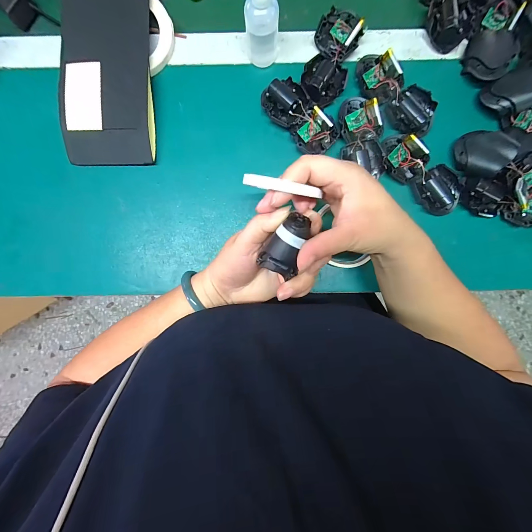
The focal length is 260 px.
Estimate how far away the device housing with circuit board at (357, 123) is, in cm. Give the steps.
Opposite edges: (360, 97), (360, 141)
True span: about 5.5 cm
Apparent span = 141 - 97 = 44 px
Depth = focal length * true span / apparent span = 260 * 5.5 / 44 = 32.5 cm
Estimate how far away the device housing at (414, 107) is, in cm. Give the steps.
Opposite edges: (393, 128), (430, 92)
True span: about 6.4 cm
Apparent span = sqrt((430 - 393)^2 + (128 - 92)^2) = 52 px
Depth = focal length * true span / apparent span = 260 * 6.4 / 52 = 32.0 cm
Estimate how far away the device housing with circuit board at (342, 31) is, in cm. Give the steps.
Opposite edges: (349, 11), (326, 57)
True span: about 6.3 cm
Apparent span = sqrt((349 - 326)^2 + (57 - 11)^2) = 51 px
Depth = focal length * true span / apparent span = 260 * 6.3 / 51 = 32.1 cm
